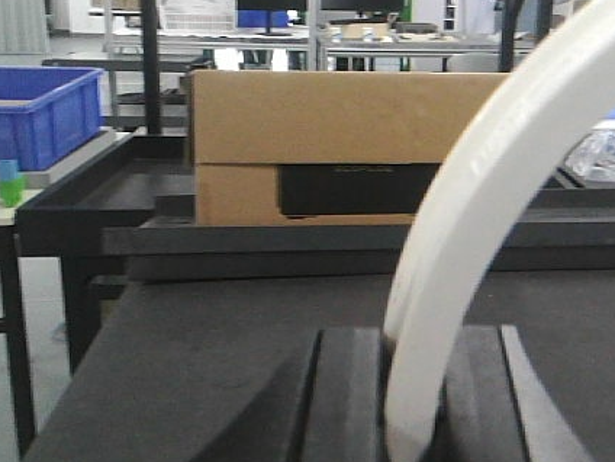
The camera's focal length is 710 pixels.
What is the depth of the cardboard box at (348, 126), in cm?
96.1
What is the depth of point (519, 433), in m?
0.081
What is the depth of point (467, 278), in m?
0.081
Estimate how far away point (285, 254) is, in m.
0.959
